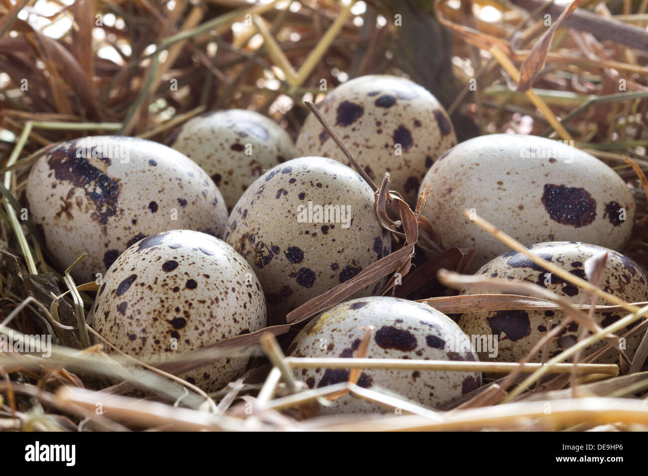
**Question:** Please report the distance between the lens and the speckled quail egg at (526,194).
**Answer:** Approx. 13.1 centimeters.

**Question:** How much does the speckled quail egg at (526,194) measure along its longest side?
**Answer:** Approx. 3.2 centimeters.

